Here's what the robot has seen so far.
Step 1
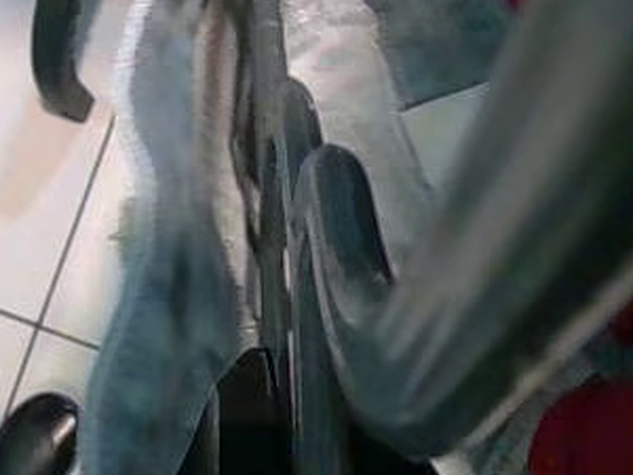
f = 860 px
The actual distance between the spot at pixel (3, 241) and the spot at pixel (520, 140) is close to 66.4 centimetres.
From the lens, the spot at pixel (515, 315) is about 6.3 centimetres away.
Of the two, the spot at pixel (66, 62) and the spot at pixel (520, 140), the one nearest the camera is the spot at pixel (520, 140).
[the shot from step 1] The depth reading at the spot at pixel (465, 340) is 6.7 centimetres.
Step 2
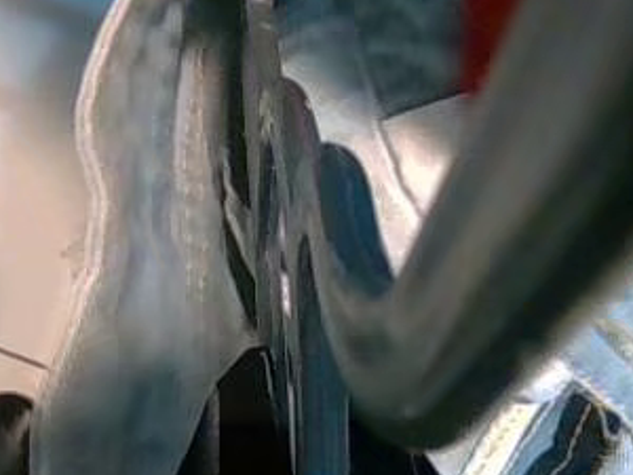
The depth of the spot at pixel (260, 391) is 8.5 centimetres.
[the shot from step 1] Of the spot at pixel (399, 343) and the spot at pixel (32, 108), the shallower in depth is the spot at pixel (399, 343).
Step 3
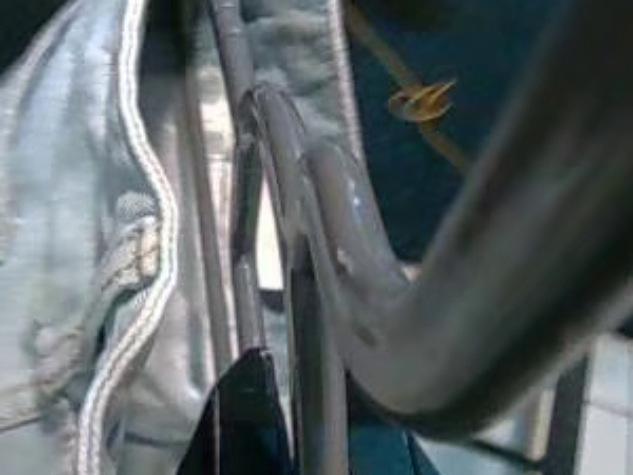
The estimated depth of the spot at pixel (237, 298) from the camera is 12.2 centimetres.
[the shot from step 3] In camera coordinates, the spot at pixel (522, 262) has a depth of 6.1 centimetres.
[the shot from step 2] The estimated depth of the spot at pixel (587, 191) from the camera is 6.5 centimetres.
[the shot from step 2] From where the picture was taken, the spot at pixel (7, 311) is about 65.6 centimetres away.
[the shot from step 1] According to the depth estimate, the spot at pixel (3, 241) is 66.3 centimetres from the camera.
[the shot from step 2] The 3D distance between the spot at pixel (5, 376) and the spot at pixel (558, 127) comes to 65.4 centimetres.
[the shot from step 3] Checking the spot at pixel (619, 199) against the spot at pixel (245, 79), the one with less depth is the spot at pixel (619, 199).
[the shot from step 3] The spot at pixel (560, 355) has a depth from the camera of 6.6 centimetres.
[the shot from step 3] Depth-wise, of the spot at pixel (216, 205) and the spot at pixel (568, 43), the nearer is the spot at pixel (568, 43).
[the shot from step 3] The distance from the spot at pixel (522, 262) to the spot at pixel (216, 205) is 7.9 centimetres.
